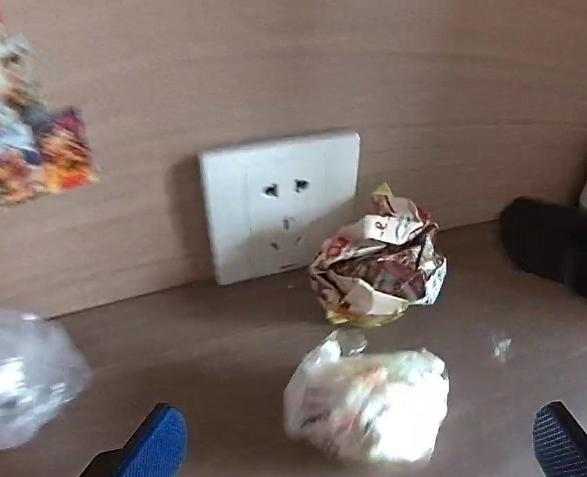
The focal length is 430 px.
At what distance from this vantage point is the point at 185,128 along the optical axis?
19.7 centimetres

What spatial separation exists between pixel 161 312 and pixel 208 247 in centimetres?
4.7

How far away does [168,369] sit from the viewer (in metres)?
0.208

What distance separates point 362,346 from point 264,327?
5.5 centimetres

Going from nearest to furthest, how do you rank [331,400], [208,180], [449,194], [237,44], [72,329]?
[331,400] → [237,44] → [208,180] → [72,329] → [449,194]

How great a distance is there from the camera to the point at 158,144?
0.197 meters

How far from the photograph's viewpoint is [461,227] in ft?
0.983

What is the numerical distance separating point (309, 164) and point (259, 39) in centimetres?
7.1

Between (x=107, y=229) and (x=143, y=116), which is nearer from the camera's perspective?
(x=143, y=116)

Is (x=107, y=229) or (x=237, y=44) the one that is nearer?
(x=237, y=44)

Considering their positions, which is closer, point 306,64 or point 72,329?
point 306,64

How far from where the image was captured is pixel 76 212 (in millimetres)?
201

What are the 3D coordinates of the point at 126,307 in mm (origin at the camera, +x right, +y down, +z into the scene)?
(-102, 39, 243)

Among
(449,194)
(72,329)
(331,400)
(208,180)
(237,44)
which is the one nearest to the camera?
(331,400)

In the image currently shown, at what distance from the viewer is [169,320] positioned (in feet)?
0.770

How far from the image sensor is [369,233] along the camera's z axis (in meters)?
0.205

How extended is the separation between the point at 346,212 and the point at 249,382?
0.361 ft

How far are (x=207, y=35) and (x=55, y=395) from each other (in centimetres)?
16.8

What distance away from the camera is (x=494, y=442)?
166 mm

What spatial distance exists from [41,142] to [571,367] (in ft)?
0.988

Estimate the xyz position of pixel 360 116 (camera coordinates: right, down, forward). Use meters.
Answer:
(0.034, -0.066, 0.221)

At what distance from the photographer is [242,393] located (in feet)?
0.645

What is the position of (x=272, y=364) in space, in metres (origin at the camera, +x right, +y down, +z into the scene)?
(-0.011, 0.063, 0.210)
